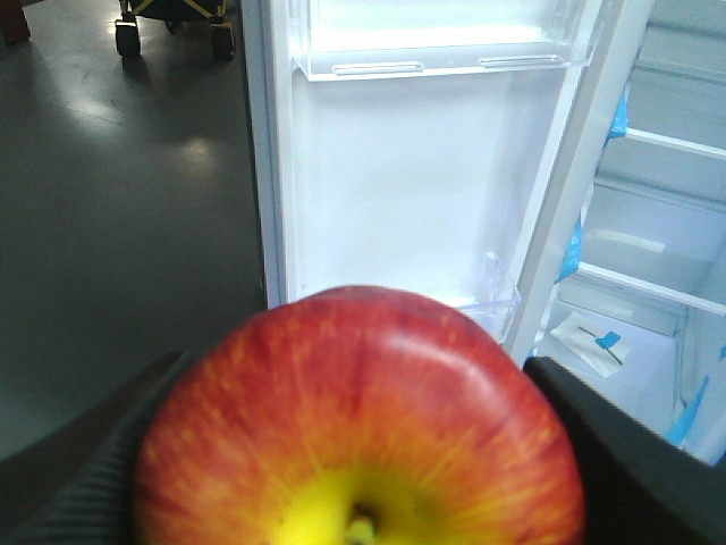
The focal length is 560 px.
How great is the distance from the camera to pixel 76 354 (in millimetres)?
1574

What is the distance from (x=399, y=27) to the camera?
1.745 ft

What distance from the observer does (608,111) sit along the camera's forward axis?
759 millimetres

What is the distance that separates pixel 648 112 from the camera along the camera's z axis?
1.084 meters

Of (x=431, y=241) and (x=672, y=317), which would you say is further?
(x=672, y=317)

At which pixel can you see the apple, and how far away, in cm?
(356, 387), 8.3 cm

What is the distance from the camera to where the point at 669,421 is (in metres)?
1.062

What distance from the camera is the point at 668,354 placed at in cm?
120.7

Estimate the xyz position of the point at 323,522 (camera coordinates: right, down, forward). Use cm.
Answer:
(-0.5, 3.9, 8.1)

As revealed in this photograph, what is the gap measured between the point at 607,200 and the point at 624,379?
0.383 metres

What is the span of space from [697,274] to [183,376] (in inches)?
53.51

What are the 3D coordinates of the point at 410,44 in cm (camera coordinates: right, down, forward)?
(4.8, -19.7, 53.5)

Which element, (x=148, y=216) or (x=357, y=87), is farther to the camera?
(x=148, y=216)

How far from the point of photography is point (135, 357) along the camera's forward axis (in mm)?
1572

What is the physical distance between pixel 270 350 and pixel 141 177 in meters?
2.413

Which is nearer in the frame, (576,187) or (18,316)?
(576,187)

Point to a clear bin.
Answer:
(441, 51)

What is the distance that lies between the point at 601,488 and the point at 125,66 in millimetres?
3564

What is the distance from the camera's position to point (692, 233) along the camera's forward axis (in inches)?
46.46
